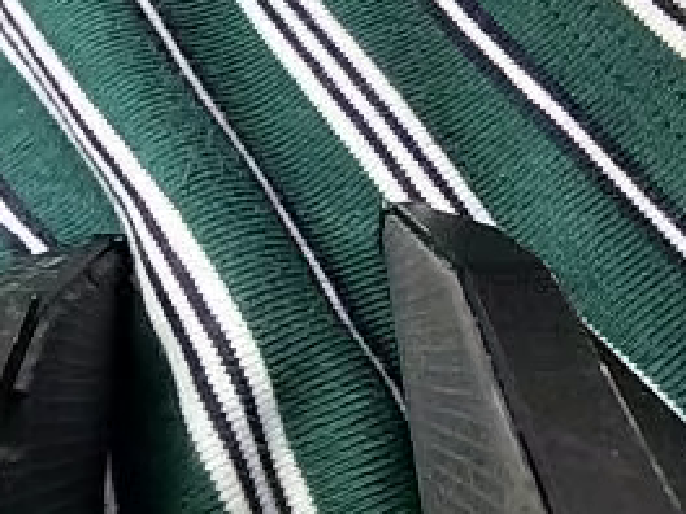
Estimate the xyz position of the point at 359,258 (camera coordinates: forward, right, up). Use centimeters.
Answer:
(10.2, 0.2, 0.0)

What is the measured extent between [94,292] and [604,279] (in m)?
0.060

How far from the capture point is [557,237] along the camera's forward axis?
0.338ft

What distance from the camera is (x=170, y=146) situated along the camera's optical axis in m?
0.100

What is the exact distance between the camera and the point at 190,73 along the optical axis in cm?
10.6

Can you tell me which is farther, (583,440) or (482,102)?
(482,102)

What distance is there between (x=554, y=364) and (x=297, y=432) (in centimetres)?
3.3

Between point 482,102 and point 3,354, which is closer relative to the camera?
point 3,354

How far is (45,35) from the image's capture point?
0.105 m

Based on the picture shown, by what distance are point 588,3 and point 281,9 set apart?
4.1cm

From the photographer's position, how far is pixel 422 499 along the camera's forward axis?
0.275ft

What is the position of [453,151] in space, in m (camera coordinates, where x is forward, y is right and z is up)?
(0.107, 0.014, 0.014)

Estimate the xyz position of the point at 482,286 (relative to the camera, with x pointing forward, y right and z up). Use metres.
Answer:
(0.076, 0.012, -0.003)

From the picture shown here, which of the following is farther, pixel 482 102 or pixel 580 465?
pixel 482 102

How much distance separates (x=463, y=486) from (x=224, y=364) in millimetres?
32

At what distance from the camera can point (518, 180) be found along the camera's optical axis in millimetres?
105

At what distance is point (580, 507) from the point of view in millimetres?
60

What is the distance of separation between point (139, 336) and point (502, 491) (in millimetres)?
48

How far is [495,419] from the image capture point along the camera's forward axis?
6.5 centimetres

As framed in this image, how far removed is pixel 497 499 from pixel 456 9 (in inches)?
2.75

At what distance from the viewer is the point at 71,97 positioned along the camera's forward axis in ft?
0.337
